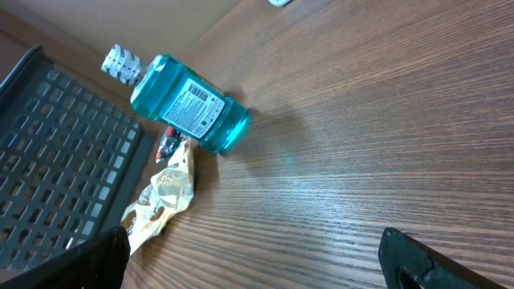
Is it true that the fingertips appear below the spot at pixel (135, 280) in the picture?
No.
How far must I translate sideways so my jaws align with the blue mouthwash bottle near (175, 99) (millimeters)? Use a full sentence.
The lateral offset of the blue mouthwash bottle near (175, 99) from the gripper fingertips is 93 mm left.
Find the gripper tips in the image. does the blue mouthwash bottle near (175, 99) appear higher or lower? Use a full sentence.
In the image, the blue mouthwash bottle near (175, 99) appears higher than the gripper tips.
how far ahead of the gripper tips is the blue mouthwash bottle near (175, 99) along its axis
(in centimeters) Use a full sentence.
Along where the gripper points, the separation between its tips and the blue mouthwash bottle near (175, 99) is 22.4 cm.
